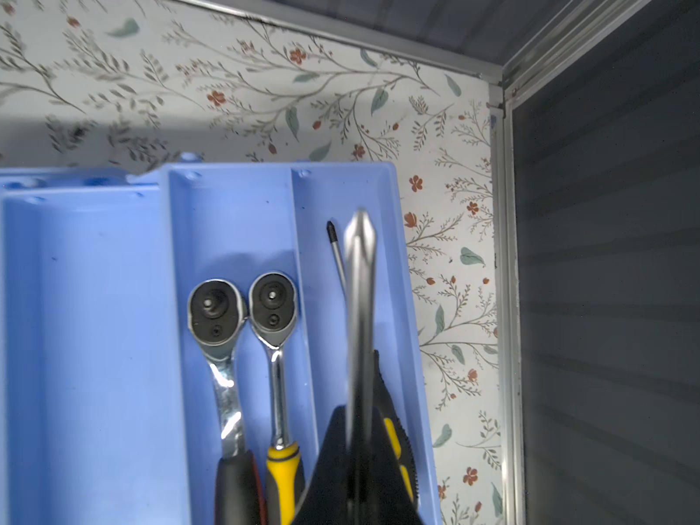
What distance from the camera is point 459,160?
335 mm

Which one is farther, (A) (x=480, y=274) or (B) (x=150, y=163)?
(A) (x=480, y=274)

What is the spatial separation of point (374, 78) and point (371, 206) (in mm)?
205

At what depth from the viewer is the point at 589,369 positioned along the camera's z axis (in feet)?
0.969

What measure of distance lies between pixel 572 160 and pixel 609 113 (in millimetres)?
50

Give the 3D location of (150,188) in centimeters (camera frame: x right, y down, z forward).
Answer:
(-11.2, -3.9, 16.9)

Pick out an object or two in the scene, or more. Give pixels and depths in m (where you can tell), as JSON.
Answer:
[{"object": "black-yellow screwdriver", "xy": [359, 295]}, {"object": "thin screwdriver", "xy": [335, 254], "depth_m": 0.176}]

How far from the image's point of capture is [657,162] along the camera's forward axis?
0.802 ft

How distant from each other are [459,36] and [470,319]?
0.319 m

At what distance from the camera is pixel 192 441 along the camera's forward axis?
13.9cm

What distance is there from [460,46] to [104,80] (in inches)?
15.19

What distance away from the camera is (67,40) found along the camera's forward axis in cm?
25.4

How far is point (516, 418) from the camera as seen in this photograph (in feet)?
1.219

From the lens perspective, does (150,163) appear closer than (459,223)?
Yes

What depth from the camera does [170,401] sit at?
0.181 metres

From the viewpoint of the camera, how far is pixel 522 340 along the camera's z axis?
38.1cm

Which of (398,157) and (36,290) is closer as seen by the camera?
(36,290)

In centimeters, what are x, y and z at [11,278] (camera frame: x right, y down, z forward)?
(-17.1, 0.7, 15.4)
